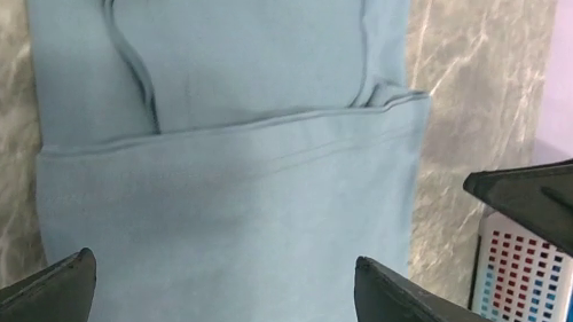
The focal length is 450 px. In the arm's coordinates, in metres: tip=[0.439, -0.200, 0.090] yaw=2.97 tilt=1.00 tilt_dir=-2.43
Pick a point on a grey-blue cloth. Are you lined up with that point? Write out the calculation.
Grey-blue cloth: pixel (234, 122)
Going straight down, the gripper lands at: (114, 229)
Gap right in the image: about 0.072 m
Gap up in the image: about 0.049 m
Image right, in the arm's axes = (cos(yaw), sin(yaw)) = (cos(2.97), sin(2.97)) = (-0.985, 0.171)
Image up, in the arm's axes = (-sin(yaw), cos(yaw)) = (-0.171, -0.985)
Move = gap right * image right + gap up * image up = 0.072 * (-0.985, 0.171) + 0.049 * (-0.171, -0.985) = (-0.079, -0.036) m
Target = tip + move = (0.439, -0.200) + (-0.079, -0.036) = (0.360, -0.236) m
Distance to move = sqrt((-0.079)^2 + (-0.036)^2) = 0.087 m
Lined up (within 0.02 m)? 0.087 >= 0.02, so no
